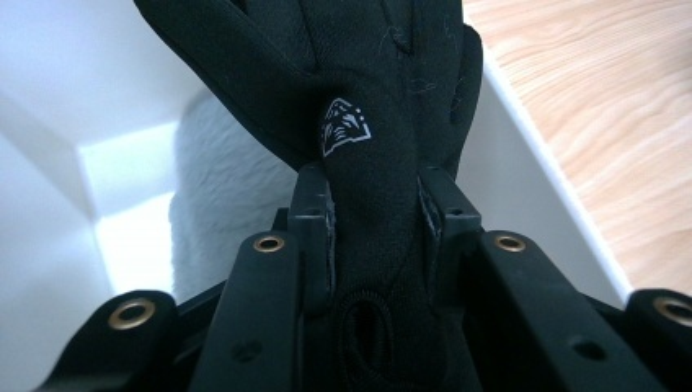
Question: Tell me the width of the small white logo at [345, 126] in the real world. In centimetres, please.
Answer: around 1.2 cm

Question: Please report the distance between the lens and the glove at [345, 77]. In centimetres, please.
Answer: around 10.3 cm

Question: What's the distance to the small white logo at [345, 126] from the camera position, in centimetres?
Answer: around 9.9 cm

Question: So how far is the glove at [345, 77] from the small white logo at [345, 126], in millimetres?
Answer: around 15 mm

